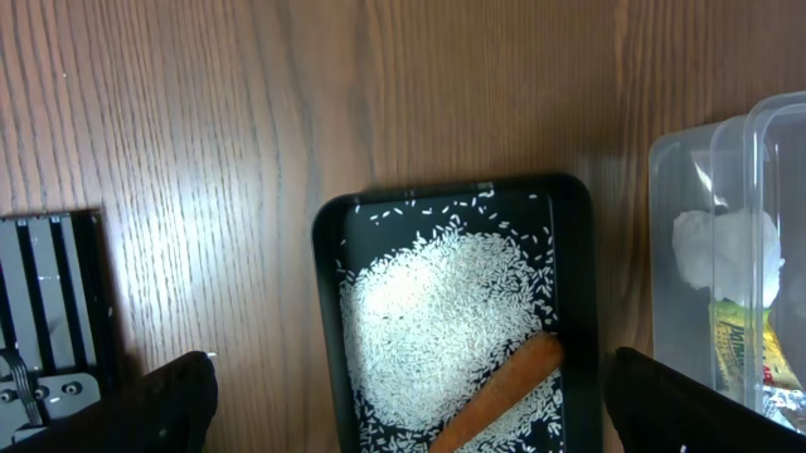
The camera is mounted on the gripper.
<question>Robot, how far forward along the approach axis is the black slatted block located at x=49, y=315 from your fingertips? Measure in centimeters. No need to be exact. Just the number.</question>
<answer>14</answer>
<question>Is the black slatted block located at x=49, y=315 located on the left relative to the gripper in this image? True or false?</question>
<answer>True</answer>
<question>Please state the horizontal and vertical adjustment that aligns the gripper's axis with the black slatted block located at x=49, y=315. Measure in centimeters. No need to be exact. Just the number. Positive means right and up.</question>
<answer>(-23, -9)</answer>
